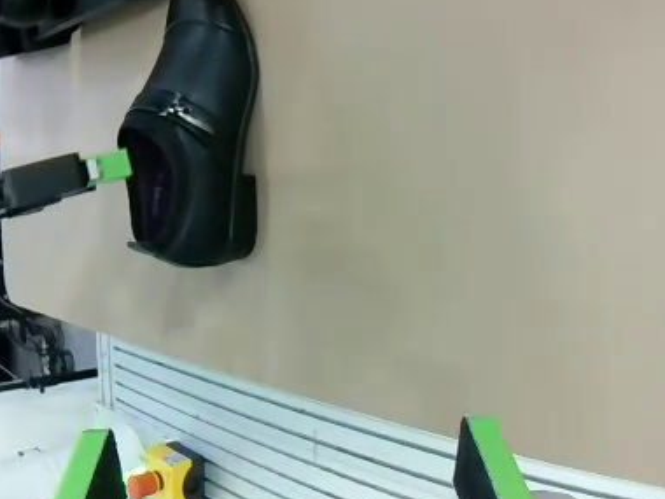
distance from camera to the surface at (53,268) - 82.8cm
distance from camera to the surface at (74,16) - 61.6cm
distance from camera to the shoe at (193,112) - 48.9cm
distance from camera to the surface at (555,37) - 35.0cm
